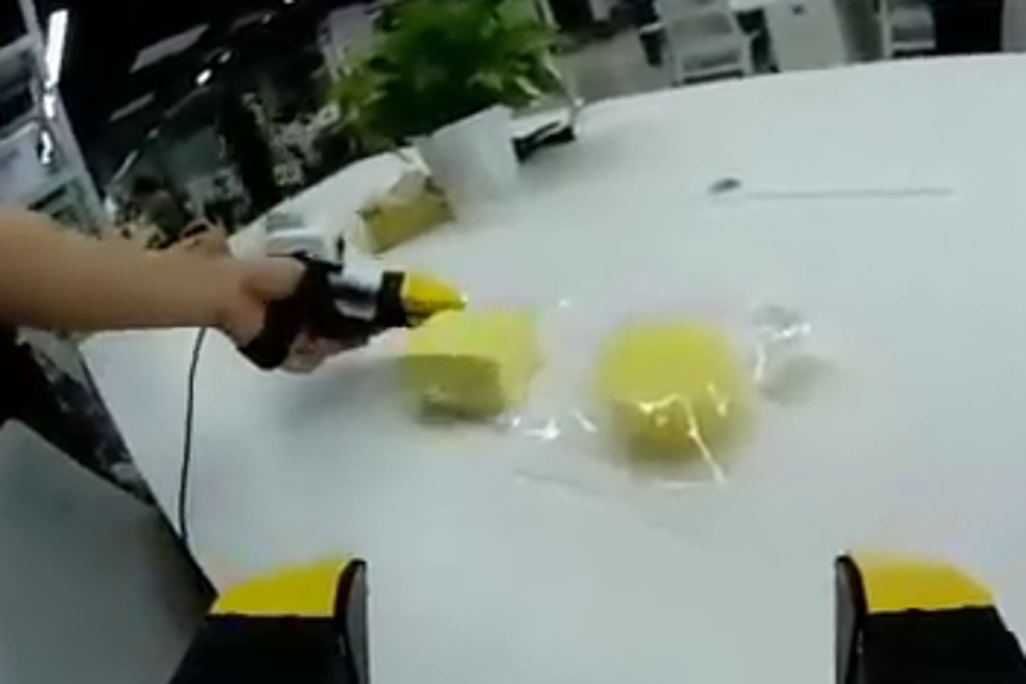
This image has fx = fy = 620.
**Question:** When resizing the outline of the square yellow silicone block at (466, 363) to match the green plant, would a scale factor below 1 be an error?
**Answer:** yes

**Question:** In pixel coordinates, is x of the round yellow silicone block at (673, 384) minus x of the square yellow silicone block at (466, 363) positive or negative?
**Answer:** positive

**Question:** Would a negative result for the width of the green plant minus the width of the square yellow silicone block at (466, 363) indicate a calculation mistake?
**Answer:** yes

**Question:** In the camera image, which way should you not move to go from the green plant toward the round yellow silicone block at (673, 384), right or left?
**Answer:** left

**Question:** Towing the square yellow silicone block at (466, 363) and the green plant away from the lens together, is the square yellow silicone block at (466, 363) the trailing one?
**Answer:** yes

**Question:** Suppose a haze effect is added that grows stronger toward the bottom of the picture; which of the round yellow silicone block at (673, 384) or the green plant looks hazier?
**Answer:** the round yellow silicone block

